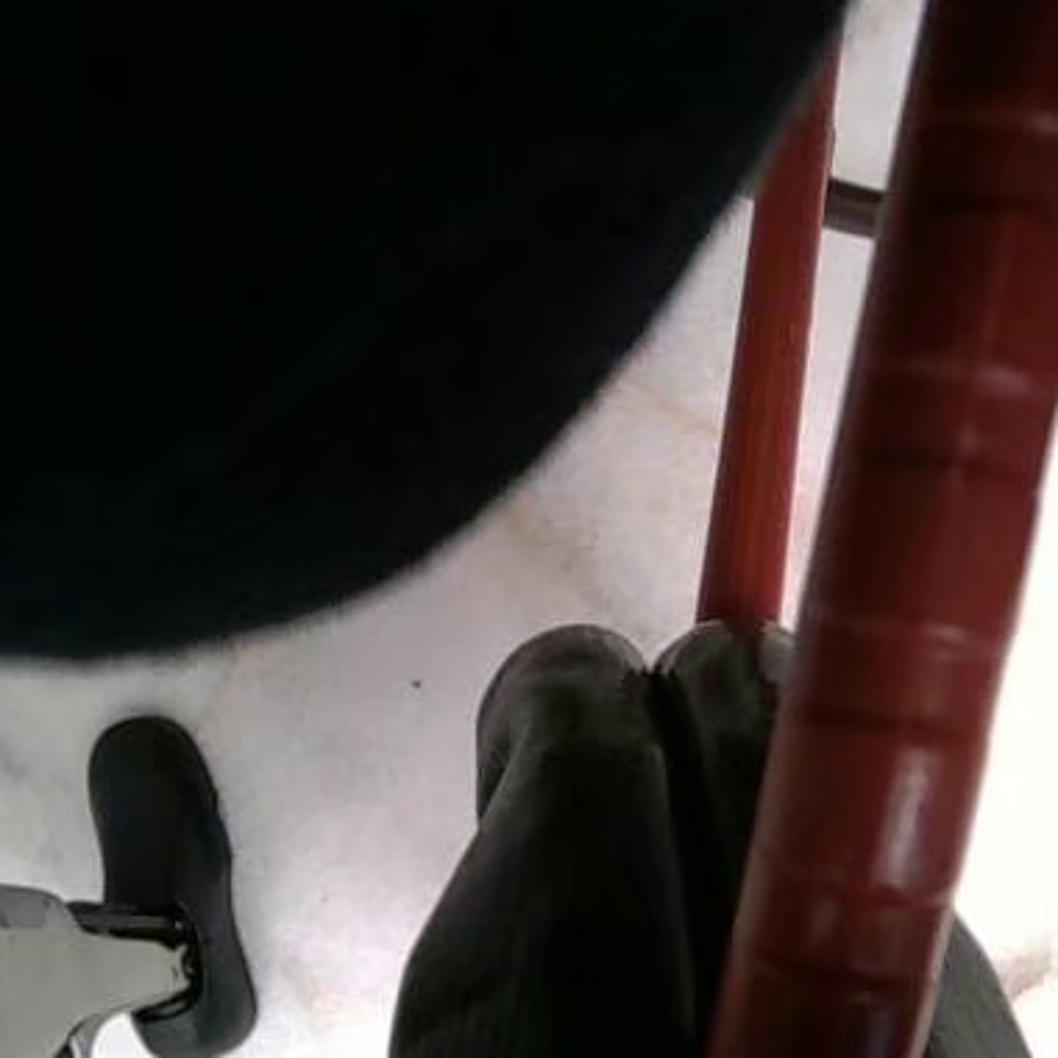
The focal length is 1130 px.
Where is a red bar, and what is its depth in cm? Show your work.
Location: (939, 527)
Edge pixels: (799, 604), (1009, 648)
Span in pixels = sqrt((1009 - 799)^2 + (648 - 604)^2) = 215 px
Actual span: about 1.1 cm
Depth = focal length * actual span / span in pixels = 1130 * 1.1 / 215 = 5.8 cm
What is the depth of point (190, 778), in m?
0.60
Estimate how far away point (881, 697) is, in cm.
5.6
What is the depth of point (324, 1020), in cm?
61.0
